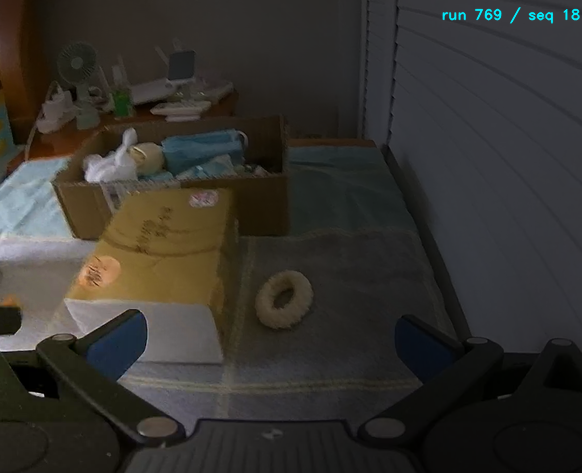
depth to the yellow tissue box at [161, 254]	23.9 cm
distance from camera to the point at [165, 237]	25.3 cm
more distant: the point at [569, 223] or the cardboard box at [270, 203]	the cardboard box at [270, 203]
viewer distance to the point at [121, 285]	21.8 cm
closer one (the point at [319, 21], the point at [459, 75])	the point at [459, 75]
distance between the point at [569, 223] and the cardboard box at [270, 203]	23.4 cm
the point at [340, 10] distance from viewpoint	85.5 cm
